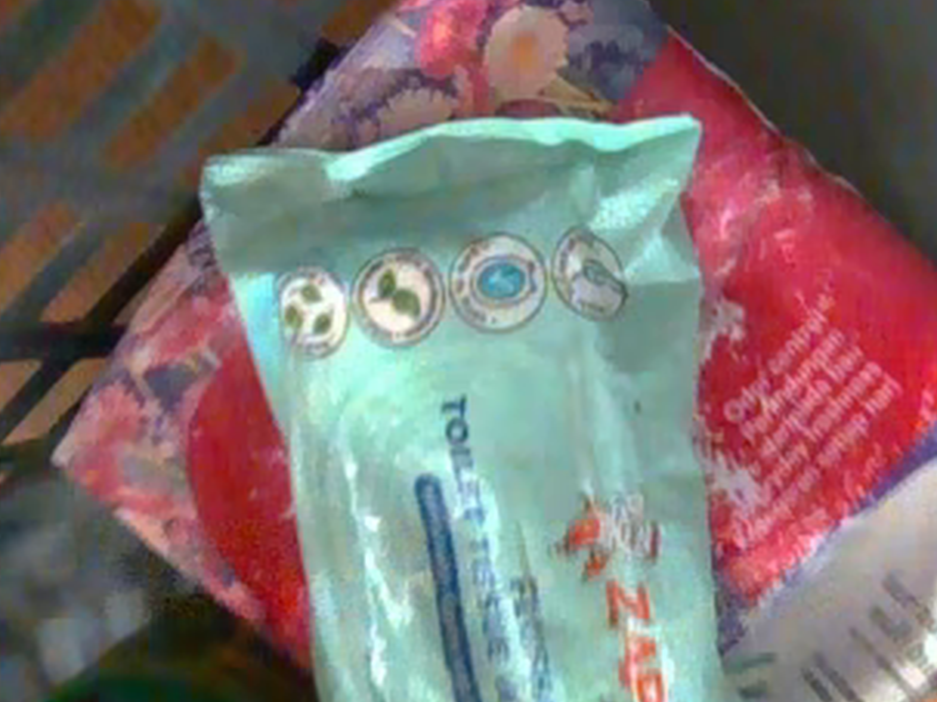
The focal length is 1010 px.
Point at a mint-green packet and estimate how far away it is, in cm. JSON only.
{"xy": [459, 261], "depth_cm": 14.5}
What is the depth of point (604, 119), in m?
0.158
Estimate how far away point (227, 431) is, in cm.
18.1
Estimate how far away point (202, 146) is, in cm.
16.7
